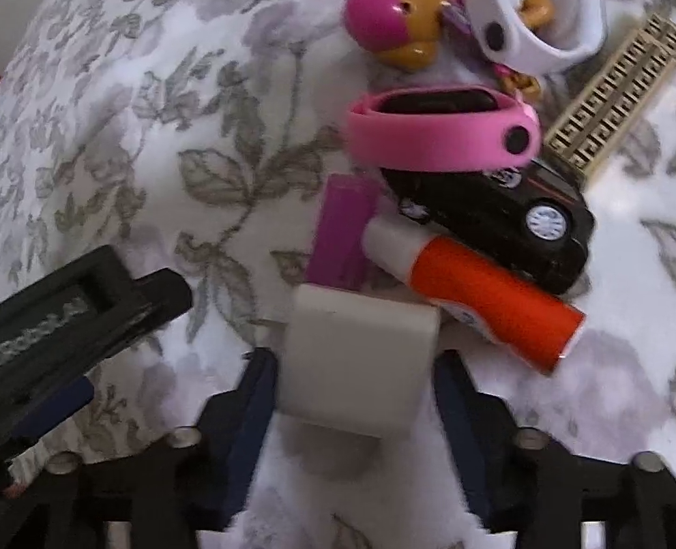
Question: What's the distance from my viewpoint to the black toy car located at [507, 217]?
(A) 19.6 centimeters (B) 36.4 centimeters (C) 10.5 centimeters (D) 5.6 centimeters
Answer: (C) 10.5 centimeters

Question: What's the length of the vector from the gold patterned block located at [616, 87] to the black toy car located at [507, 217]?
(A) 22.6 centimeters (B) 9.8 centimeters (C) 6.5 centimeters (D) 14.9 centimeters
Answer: (C) 6.5 centimeters

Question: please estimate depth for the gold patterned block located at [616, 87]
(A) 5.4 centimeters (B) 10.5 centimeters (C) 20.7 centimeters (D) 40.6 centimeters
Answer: (B) 10.5 centimeters

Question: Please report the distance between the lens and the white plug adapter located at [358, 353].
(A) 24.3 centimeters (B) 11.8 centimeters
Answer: (B) 11.8 centimeters

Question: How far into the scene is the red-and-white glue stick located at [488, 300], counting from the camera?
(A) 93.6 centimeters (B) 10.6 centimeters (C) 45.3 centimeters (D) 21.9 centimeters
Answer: (B) 10.6 centimeters

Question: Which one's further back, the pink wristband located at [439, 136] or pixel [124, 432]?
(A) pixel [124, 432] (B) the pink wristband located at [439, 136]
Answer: (A) pixel [124, 432]

